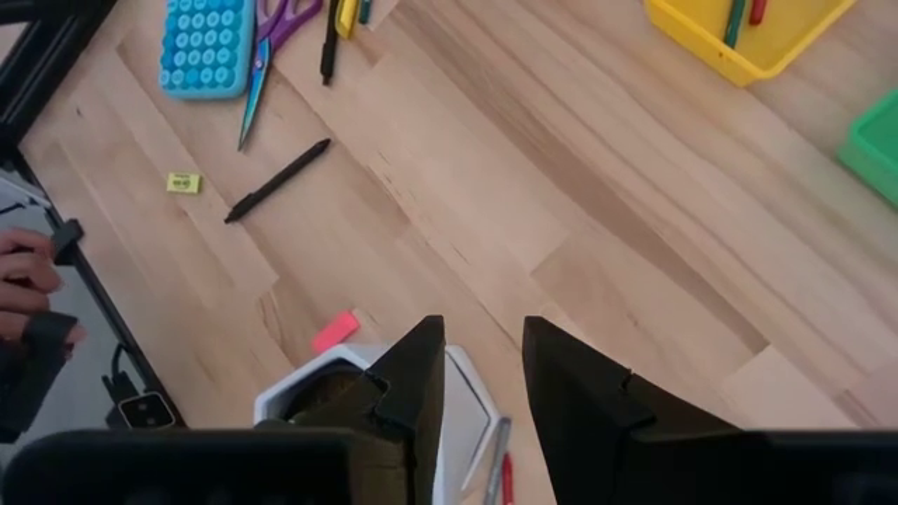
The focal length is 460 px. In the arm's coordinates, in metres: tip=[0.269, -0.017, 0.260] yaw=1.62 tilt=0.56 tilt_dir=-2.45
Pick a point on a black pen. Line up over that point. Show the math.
Black pen: pixel (254, 198)
Where the gripper would land: (579, 304)
Error right in the picture ≈ -0.313 m
Error up in the picture ≈ 0.105 m
Picture right, in the arm's axes = (cos(yaw), sin(yaw)) = (cos(1.62), sin(1.62)) = (-0.049, 0.999)
Picture up, in the arm's axes = (-sin(yaw), cos(yaw)) = (-0.999, -0.049)
Move = error right × picture right + error up × picture up = -0.313 × (-0.049, 0.999) + 0.105 × (-0.999, -0.049) = (-0.090, -0.318) m
Goal = tip + move = (0.269, -0.017) + (-0.090, -0.318) = (0.179, -0.335) m
Length of the move = √((-0.090)² + (-0.318)²) = 0.330 m
Already lined up (within 0.02 m)? 0.330 ≥ 0.02, so no
